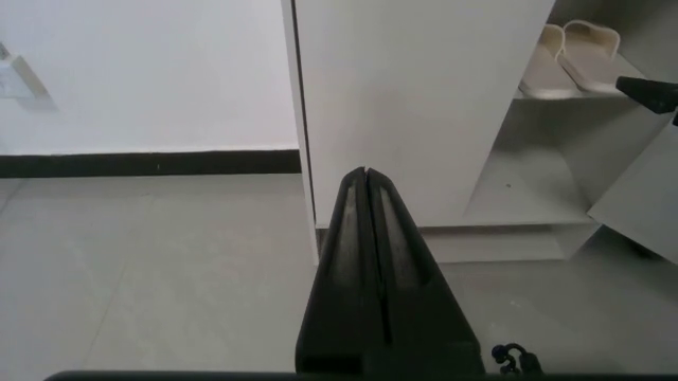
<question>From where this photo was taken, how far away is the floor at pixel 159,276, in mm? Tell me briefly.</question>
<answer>729 mm, roughly.</answer>
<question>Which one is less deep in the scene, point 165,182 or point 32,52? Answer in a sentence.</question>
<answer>Point 32,52 sits closer.</answer>
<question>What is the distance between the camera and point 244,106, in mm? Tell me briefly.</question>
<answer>Roughly 758 mm.</answer>
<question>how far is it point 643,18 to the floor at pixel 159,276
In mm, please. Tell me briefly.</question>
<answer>Roughly 989 mm.</answer>
